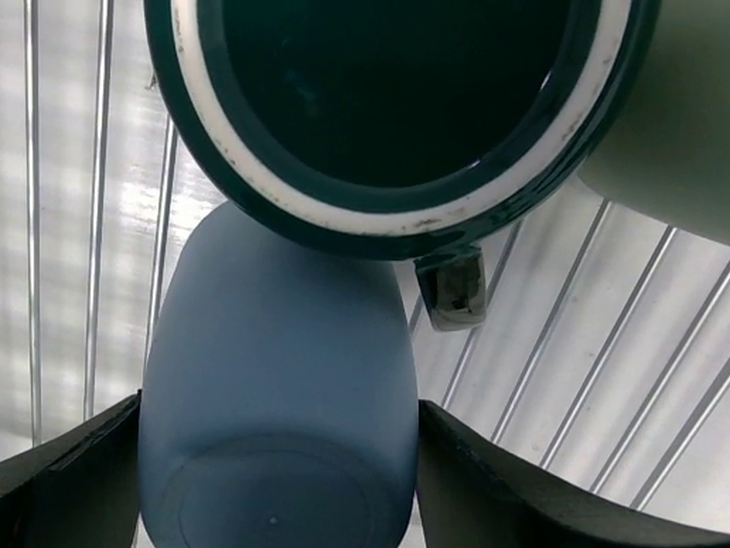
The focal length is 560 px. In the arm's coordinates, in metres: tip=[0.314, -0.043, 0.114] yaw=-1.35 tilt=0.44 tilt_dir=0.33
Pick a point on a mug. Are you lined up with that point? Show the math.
Mug: pixel (279, 411)
Where the gripper would land: (281, 409)
Gap right in the image ≈ 0.004 m
Gap up in the image ≈ 0.027 m
Image right, in the arm's axes = (cos(yaw), sin(yaw)) = (cos(-1.35), sin(-1.35)) = (0.219, -0.976)
Image up, in the arm's axes = (-sin(yaw), cos(yaw)) = (0.976, 0.219)
Move = gap right * image right + gap up * image up = 0.004 * (0.219, -0.976) + 0.027 * (0.976, 0.219) = (0.027, 0.002) m
New position = tip + move = (0.314, -0.043) + (0.027, 0.002) = (0.341, -0.041) m
Length of the move = sqrt(0.027^2 + 0.002^2) = 0.027 m
Lined up (within 0.02 m)? 0.027 >= 0.02, so no
